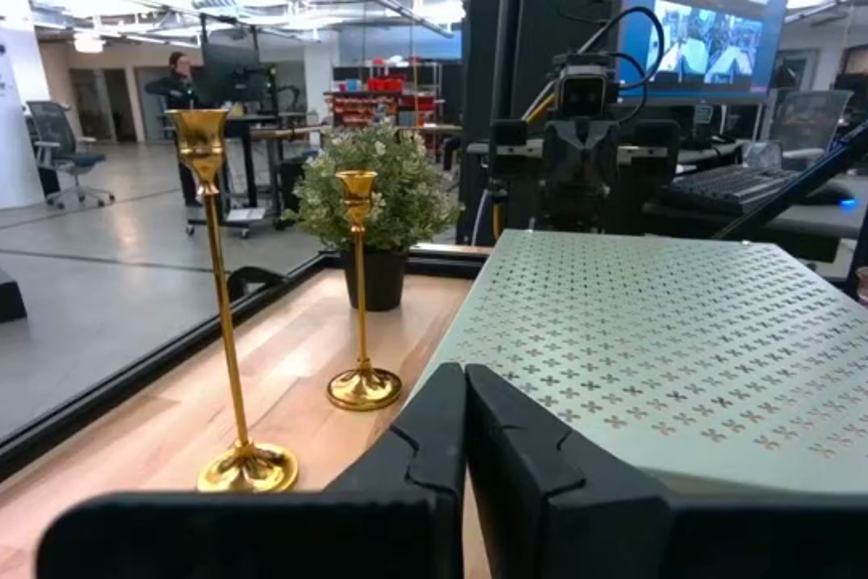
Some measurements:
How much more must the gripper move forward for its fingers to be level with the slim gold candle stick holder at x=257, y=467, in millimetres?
205 millimetres
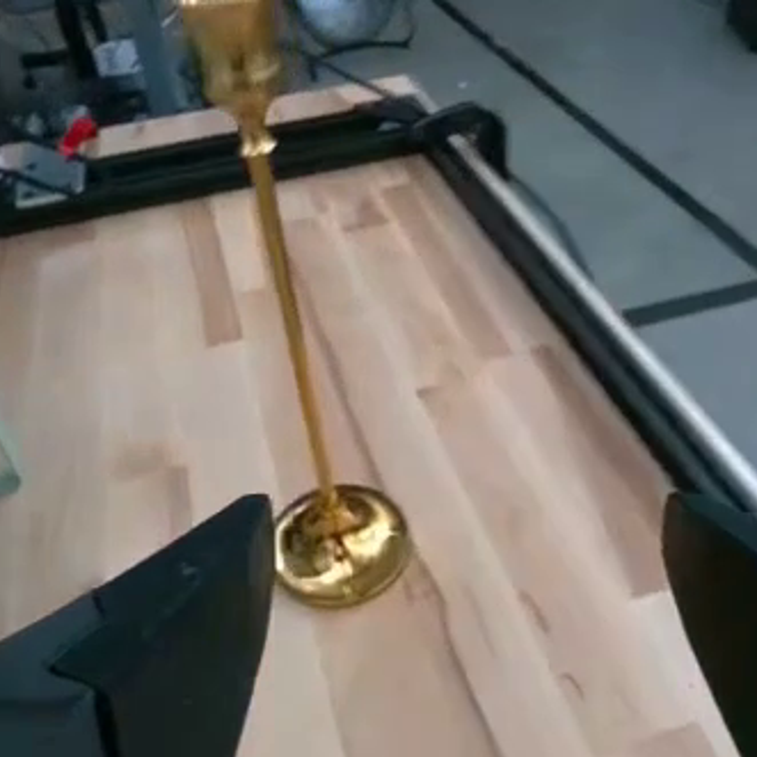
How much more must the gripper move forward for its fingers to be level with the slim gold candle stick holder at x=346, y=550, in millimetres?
198 millimetres
